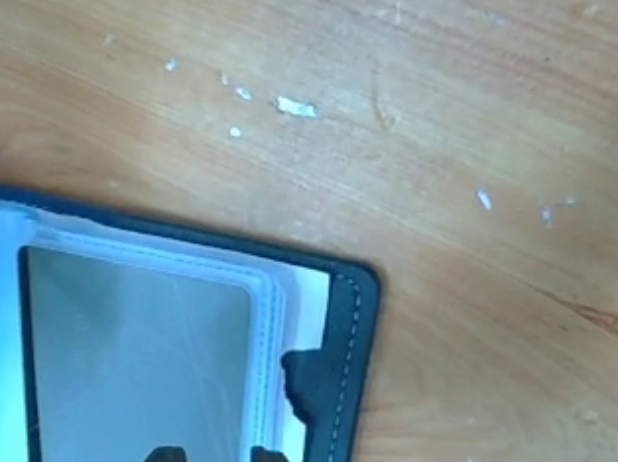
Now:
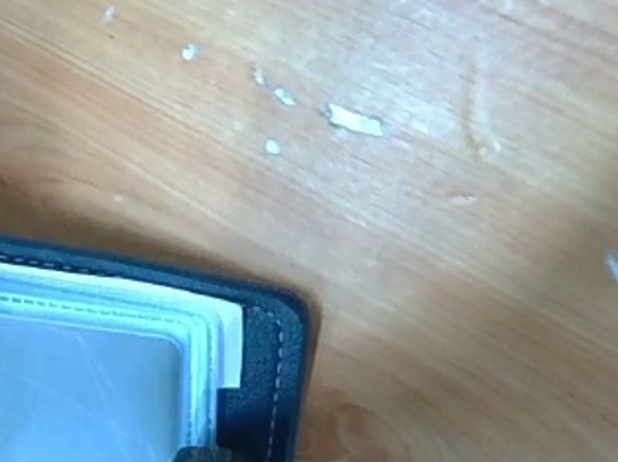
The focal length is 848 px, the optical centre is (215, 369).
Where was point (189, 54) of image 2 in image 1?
[171, 66]
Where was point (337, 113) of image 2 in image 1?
[283, 102]
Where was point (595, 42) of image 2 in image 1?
[456, 41]
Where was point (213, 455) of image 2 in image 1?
moved
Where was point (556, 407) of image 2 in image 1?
[452, 311]
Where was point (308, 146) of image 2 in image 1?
[261, 129]
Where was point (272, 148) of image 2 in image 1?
[235, 133]
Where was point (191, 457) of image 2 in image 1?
moved
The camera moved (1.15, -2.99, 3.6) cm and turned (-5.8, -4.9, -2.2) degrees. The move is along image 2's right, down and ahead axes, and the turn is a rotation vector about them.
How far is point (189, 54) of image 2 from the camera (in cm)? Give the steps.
Same point in image 1: (171, 66)
Lens distortion: small
Without the rotation = (171, 66) rotated by (5.8, 4.9, 2.2) degrees = (257, -35)
Disparity in y = -35 - 54 = -89 px
Pixels from centre = -35 - 369 = -404 px
Depth = (focal length × move down - pixels from centre × move ahead) / disparity = (848 × (-2.99) - (-404) × 3.6) / (-89) = (-2535.52 - (-1454.4)) / (-89) = -1081.12 / (-89) = 12.1 cm
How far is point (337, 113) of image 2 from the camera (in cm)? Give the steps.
Same point in image 1: (283, 102)
Lens distortion: small
Without the rotation = (283, 102) rotated by (5.8, 4.9, 2.2) degrees = (373, 5)
Disparity in y = 5 - 113 = -108 px
Pixels from centre = 5 - 369 = -364 px
Depth = (focal length × move down - pixels from centre × move ahead) / disparity = (848 × (-2.99) - (-364) × 3.6) / (-108) = (-2535.52 - (-1310.4)) / (-108) = -1225.12 / (-108) = 11.3 cm
